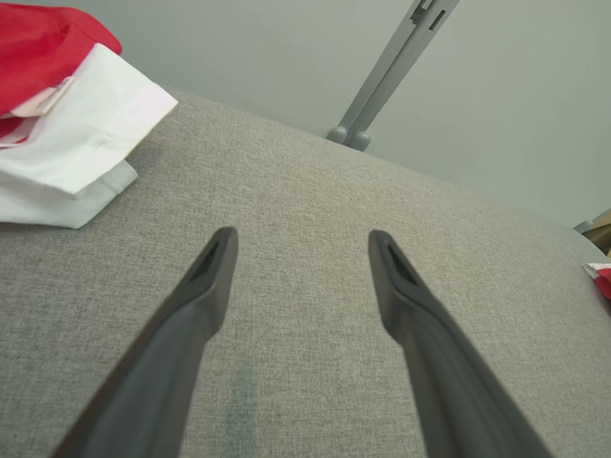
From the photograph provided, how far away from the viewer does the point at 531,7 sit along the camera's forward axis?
48.2 cm

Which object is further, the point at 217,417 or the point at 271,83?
the point at 271,83

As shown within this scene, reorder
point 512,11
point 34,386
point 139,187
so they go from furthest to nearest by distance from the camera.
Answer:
point 512,11 > point 139,187 > point 34,386

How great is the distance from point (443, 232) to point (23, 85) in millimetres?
319

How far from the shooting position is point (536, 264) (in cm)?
35.7

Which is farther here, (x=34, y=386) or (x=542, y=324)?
(x=542, y=324)

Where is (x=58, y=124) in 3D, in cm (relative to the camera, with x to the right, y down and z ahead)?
(-10.8, -4.6, 13.6)

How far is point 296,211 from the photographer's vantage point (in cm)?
23.4

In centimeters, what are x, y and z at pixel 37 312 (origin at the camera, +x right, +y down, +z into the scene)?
(-11.0, 3.5, 12.8)

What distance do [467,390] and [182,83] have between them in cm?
54.5

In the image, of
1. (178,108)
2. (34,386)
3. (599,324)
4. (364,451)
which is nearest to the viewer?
(34,386)

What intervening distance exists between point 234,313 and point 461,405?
0.12 meters

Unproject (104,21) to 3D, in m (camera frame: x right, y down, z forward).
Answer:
(-0.263, -0.272, 0.404)

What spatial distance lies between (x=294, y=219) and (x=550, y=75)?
618 mm

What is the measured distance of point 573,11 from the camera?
19.36 inches

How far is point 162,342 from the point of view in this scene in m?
0.07

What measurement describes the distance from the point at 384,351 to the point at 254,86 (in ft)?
1.51

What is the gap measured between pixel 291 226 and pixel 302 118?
0.40 m

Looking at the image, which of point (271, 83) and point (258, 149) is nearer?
point (258, 149)

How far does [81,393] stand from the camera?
0.12 meters

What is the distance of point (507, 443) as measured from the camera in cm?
5.6

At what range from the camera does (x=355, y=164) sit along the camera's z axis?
329 millimetres

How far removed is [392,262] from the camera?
9.6 centimetres
